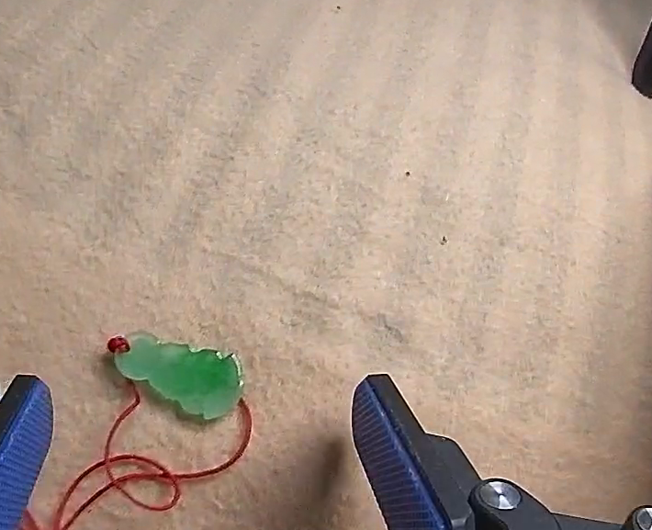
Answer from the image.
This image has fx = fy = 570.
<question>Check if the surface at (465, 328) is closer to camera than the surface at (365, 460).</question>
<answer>no</answer>
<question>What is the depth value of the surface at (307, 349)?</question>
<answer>approximately 14.1 centimetres</answer>
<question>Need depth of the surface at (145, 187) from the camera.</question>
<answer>approximately 15.4 centimetres</answer>
